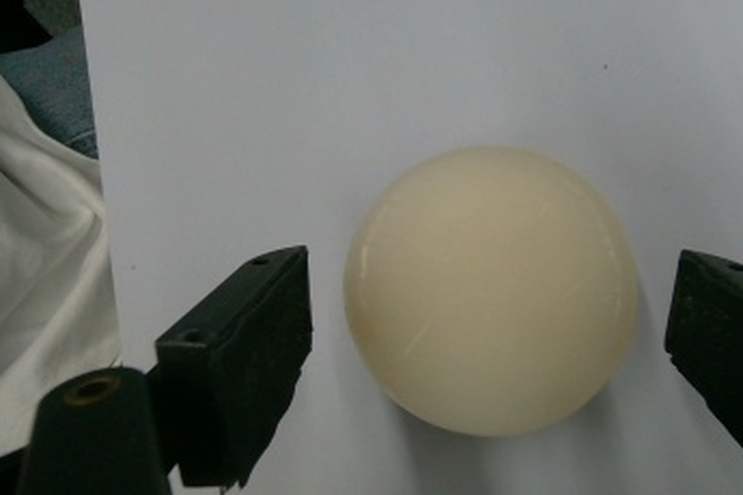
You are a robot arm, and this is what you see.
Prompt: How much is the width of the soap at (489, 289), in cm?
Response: Approx. 6.2 cm

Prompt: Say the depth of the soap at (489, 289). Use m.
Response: Approx. 0.095 m

